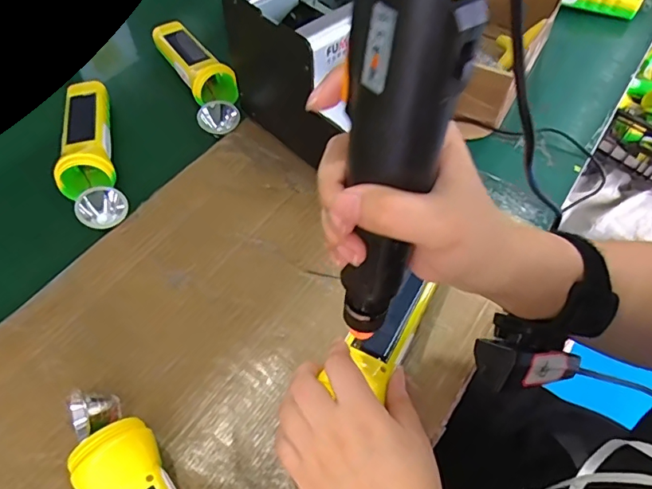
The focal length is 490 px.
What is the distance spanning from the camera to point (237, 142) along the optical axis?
1.769ft

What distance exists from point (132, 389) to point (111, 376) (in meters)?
0.020

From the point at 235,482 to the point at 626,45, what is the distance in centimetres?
66.8

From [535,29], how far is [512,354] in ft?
1.448

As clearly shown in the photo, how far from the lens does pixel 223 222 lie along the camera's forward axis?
47.6cm

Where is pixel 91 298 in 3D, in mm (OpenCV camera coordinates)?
(-200, 46, 419)

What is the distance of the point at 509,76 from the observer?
48.0 centimetres

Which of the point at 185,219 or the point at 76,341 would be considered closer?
the point at 76,341

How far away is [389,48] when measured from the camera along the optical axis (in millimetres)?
170

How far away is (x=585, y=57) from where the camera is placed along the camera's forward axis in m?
0.603

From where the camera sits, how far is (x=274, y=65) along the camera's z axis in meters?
0.456

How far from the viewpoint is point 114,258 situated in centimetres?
44.2

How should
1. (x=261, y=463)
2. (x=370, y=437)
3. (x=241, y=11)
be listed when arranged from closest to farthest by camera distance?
1. (x=370, y=437)
2. (x=261, y=463)
3. (x=241, y=11)

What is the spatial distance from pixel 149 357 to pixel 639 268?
13.98 inches

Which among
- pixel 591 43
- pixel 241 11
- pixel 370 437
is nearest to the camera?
pixel 370 437

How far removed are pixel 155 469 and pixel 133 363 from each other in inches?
3.95

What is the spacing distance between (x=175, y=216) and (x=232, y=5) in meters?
0.202

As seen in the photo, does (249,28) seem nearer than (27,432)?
No

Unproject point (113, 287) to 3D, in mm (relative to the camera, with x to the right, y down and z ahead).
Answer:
(-184, 37, 425)

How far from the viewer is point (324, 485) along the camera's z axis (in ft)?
0.960

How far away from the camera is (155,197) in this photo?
1.614 ft

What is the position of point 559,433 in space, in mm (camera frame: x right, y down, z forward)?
(199, 162, 422)

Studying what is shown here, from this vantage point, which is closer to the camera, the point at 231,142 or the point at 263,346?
the point at 263,346
